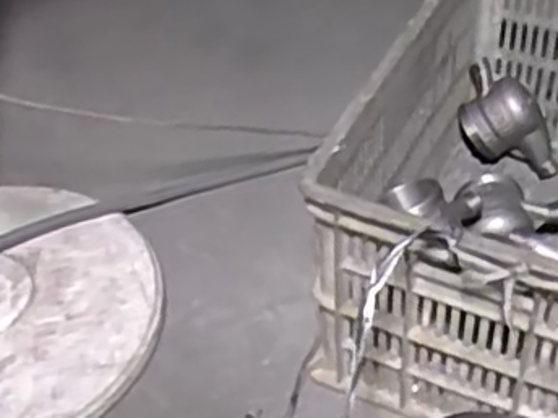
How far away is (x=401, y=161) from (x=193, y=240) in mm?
253

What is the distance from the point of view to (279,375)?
0.97m

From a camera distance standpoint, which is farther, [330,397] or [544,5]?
[544,5]

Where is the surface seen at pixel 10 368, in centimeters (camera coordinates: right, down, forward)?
(-26.5, 15.7, 95.6)

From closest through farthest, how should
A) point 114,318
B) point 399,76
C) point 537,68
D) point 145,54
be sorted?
point 399,76 < point 114,318 < point 537,68 < point 145,54

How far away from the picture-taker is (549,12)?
1043mm

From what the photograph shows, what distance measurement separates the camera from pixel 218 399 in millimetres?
956

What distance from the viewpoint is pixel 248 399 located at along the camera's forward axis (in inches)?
37.50

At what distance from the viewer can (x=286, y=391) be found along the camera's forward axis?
3.123ft

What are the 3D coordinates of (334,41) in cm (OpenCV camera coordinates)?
(8.6, -25.7, 145.1)

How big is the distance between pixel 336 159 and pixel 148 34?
0.71 meters

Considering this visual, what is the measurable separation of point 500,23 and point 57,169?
56.7cm

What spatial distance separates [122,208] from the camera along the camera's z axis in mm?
1151

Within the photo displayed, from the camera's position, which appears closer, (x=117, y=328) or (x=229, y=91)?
(x=117, y=328)

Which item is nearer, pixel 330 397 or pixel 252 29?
pixel 330 397

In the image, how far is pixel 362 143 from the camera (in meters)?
0.86

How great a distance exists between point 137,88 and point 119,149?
25.7 cm

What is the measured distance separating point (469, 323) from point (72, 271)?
0.45 meters

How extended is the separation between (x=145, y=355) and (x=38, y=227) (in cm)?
20.3

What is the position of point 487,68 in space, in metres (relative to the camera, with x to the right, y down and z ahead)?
(0.248, -0.167, 1.122)

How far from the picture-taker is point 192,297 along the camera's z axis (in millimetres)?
1043

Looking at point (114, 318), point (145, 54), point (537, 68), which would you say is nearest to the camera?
point (114, 318)

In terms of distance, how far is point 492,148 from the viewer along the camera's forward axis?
44.04 inches
